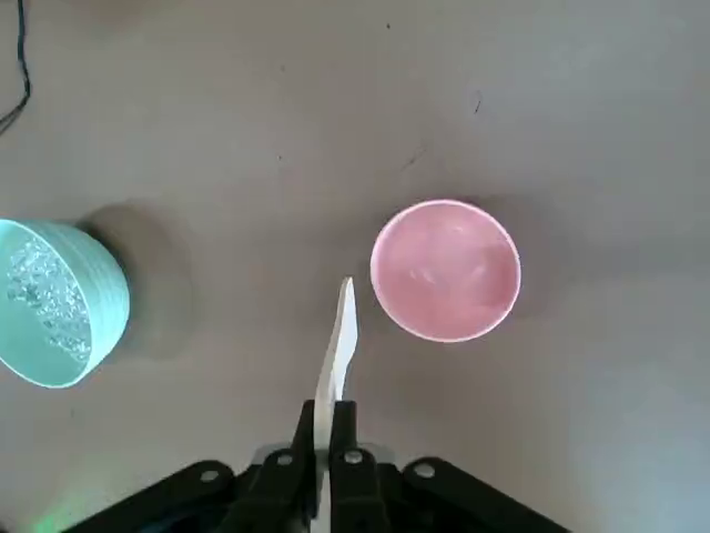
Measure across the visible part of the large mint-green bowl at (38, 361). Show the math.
Physical span ≈ 18.5 cm
Edges: (64, 224), (64, 386)
Span in the image = 386 - 224 = 162 px
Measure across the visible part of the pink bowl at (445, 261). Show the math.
Physical span ≈ 11.9 cm
Edges: (371, 270), (519, 270)
Span in the image = 519 - 371 = 148 px
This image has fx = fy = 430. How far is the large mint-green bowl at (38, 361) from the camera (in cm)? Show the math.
Distance from the camera = focal length · physical span / span in the image = 430 · 18.5 / 162 = 49.1 cm
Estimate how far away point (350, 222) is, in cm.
42.2
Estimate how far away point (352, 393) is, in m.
0.48
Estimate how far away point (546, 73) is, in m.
0.33
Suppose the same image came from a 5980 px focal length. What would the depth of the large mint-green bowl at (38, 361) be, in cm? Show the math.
Distance from the camera = focal length · physical span / span in the image = 5980 · 18.5 / 162 = 682.9 cm
